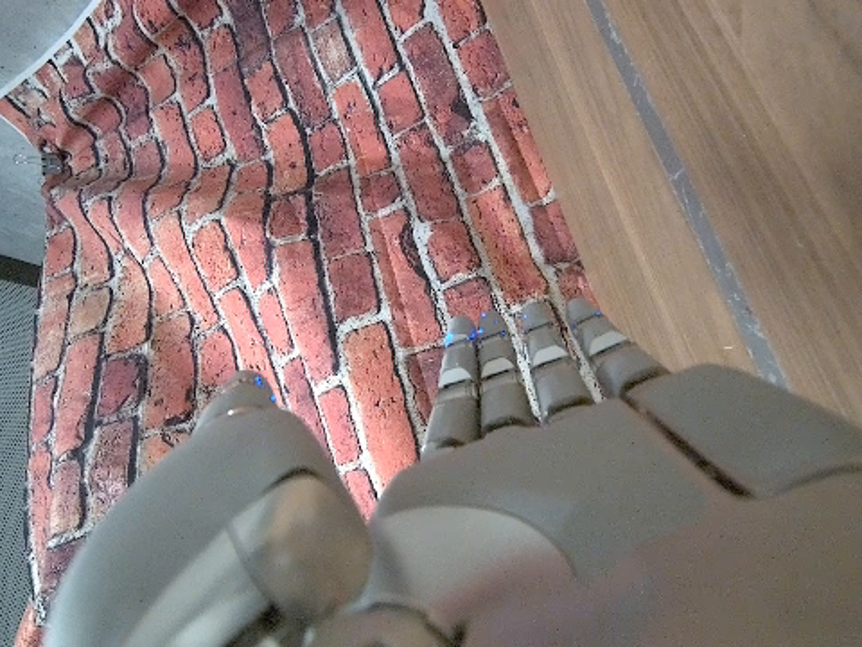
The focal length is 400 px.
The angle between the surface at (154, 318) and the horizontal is 76 deg.
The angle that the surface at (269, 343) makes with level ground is 62 deg.
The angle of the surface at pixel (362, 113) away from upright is 6 deg.
